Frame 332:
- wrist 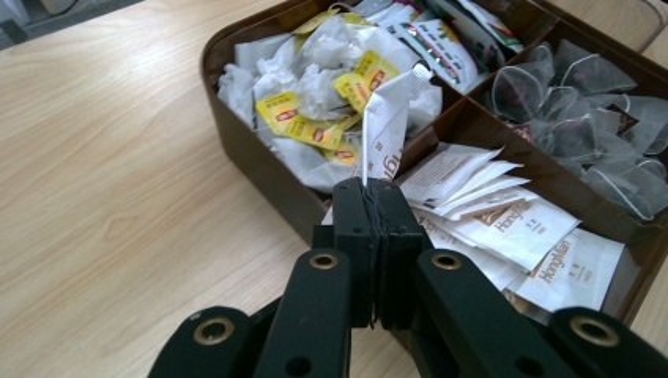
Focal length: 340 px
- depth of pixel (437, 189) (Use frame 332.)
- ~19.5 cm
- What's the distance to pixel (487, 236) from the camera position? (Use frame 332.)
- ~18.3 cm
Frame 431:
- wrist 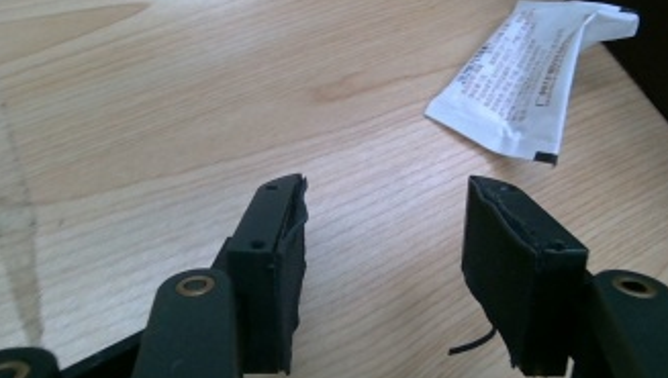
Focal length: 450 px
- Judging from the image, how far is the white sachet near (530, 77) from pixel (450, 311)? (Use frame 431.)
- ~8.3 cm
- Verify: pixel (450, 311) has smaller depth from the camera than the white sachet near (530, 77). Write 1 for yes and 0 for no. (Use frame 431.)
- 1
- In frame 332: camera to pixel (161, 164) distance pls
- ~23.0 cm
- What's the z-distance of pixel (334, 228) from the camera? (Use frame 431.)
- ~12.9 cm
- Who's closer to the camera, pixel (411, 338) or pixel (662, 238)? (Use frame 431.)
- pixel (411, 338)
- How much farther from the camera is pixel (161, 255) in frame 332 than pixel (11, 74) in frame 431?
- 6.7 cm
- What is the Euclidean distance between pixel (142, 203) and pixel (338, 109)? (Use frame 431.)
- ~6.5 cm
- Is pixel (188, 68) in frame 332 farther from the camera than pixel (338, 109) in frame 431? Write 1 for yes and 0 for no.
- 1
